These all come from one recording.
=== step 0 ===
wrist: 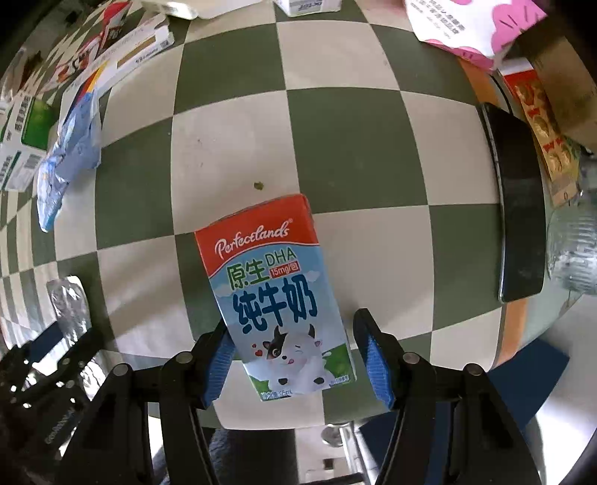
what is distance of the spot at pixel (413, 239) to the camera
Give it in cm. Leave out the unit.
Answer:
11.8
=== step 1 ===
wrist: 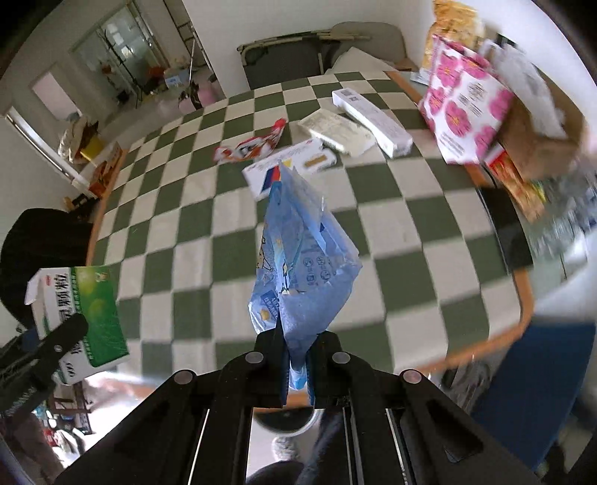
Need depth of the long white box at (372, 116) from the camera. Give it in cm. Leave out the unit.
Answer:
35.7
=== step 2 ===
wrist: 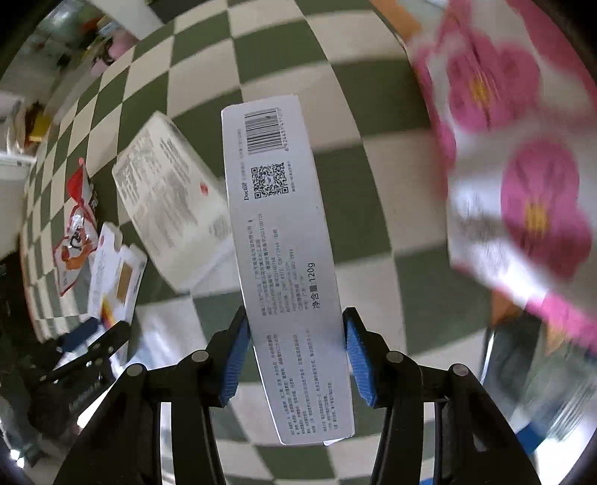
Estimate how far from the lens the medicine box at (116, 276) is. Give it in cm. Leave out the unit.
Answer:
16.8
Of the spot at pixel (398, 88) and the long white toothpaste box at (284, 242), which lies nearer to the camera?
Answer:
long white toothpaste box at (284, 242)
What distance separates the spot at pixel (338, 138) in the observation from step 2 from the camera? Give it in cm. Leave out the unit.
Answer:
14.0
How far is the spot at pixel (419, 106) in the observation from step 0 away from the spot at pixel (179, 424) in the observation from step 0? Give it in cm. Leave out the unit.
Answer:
19.2
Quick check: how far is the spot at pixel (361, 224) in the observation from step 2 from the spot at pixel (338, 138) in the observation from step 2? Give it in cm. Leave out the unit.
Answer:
6.1
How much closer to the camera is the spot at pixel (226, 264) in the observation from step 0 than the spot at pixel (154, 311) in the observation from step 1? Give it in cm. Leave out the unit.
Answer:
22.1
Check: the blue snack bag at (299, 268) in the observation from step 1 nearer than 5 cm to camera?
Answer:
no
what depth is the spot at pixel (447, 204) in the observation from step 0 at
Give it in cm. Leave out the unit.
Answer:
11.7
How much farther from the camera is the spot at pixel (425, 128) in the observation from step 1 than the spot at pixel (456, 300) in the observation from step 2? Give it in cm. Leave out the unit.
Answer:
24.4
